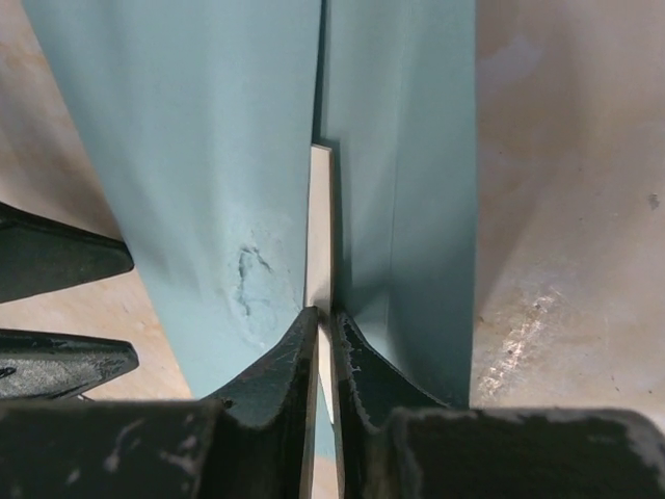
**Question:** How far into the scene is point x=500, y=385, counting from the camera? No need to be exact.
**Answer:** Somewhere near 0.14 m.

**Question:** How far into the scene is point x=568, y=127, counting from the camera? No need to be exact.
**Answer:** Somewhere near 0.08 m.

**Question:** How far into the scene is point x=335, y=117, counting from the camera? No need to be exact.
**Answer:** Somewhere near 0.10 m.

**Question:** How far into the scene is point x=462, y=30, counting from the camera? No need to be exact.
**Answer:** Somewhere near 0.08 m.

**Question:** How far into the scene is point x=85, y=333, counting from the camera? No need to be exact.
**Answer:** Somewhere near 0.27 m.

